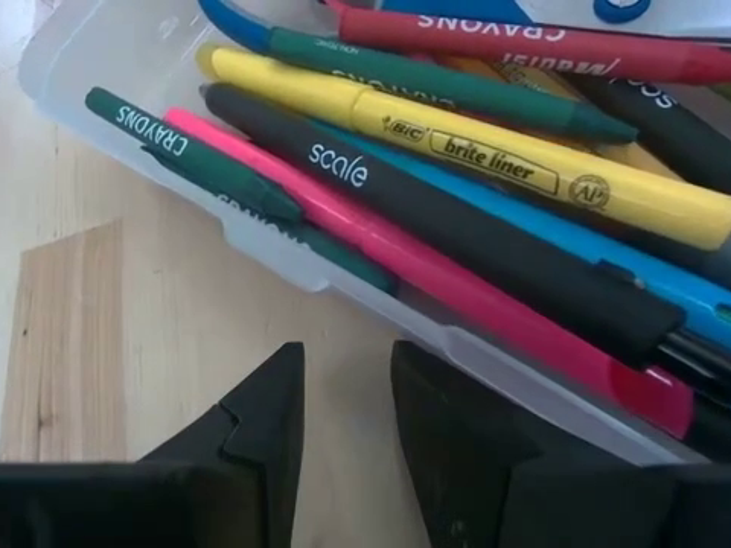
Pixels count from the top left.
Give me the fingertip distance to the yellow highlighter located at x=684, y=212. ~2.6 in
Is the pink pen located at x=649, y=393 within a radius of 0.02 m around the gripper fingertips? no
